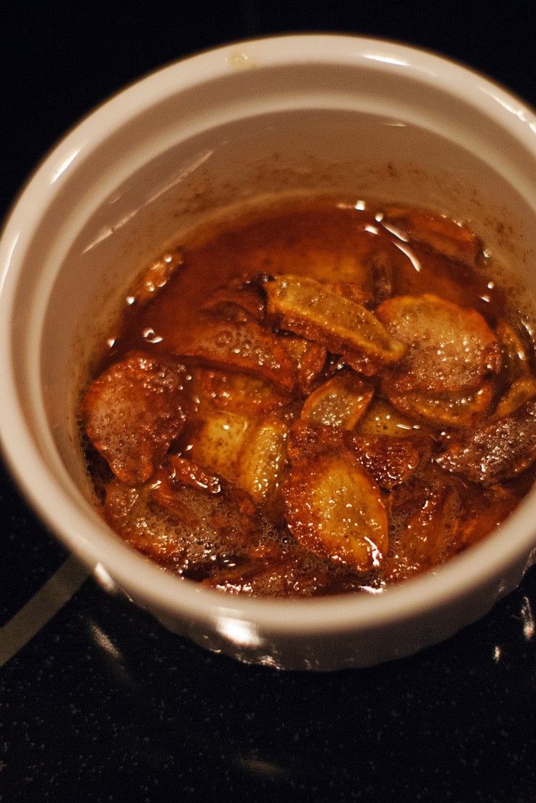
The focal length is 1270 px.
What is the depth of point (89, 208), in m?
0.187
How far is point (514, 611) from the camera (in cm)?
19.7
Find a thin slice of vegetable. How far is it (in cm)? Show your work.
Location: (188, 520)
Edge pixels: (105, 501), (276, 544)
Size in pixels = sqrt((276 - 105)^2 + (544 - 501)^2) = 176 px
Actual size ≈ 2.6 cm
Depth = focal length * actual size / size in pixels = 1270 * 2.6 / 176 = 18.8 cm
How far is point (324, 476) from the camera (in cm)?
18.3
